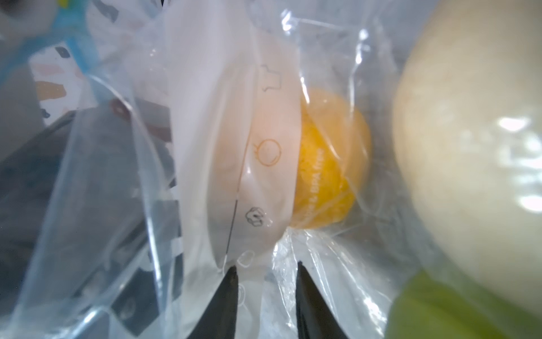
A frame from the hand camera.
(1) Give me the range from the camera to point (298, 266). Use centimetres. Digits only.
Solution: 9.3
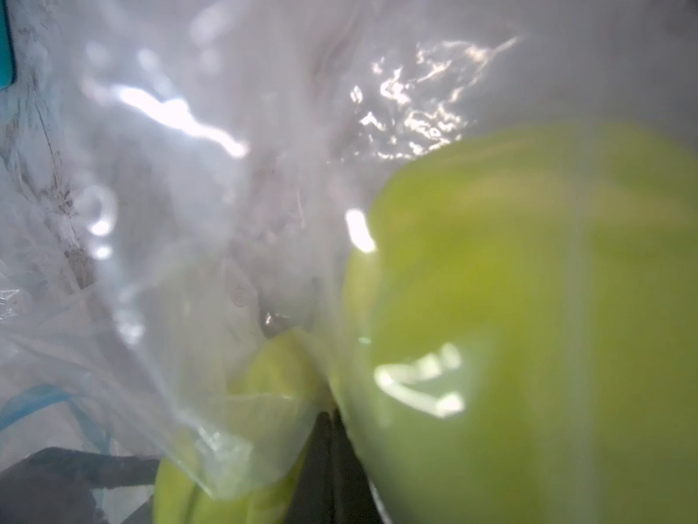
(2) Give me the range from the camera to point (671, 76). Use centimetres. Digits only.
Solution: 6.8
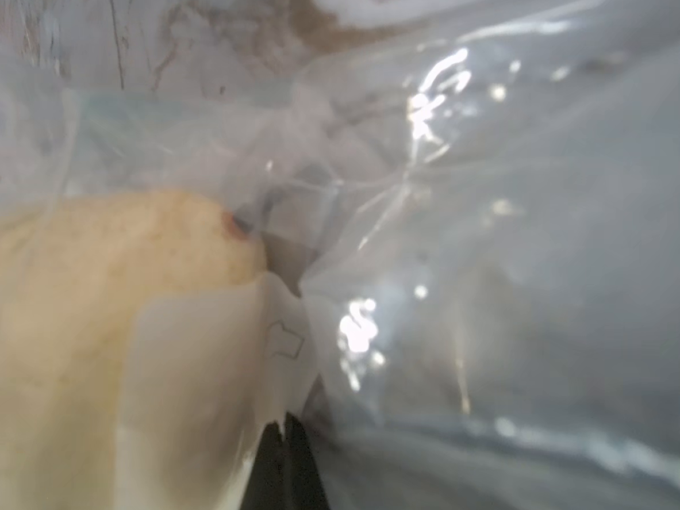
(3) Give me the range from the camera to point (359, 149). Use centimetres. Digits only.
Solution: 6.8
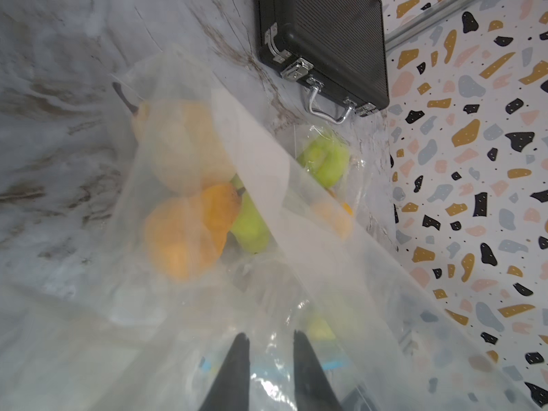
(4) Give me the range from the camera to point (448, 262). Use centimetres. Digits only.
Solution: 56.7
